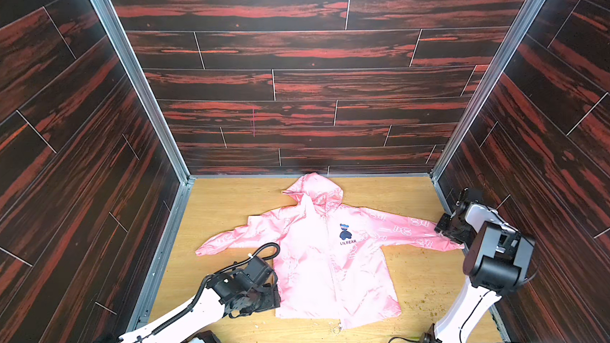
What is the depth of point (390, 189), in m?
1.175
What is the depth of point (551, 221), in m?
0.684
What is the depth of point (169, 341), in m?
0.461
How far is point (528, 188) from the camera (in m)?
0.755
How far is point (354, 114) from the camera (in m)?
0.990
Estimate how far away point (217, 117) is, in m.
1.002
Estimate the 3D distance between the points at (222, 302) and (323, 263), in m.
0.475
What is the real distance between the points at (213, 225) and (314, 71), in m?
0.691
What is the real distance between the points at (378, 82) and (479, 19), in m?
0.312
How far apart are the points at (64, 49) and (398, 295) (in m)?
1.151
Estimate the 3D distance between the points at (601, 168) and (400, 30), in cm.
60.0
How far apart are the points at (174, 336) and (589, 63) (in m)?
1.048
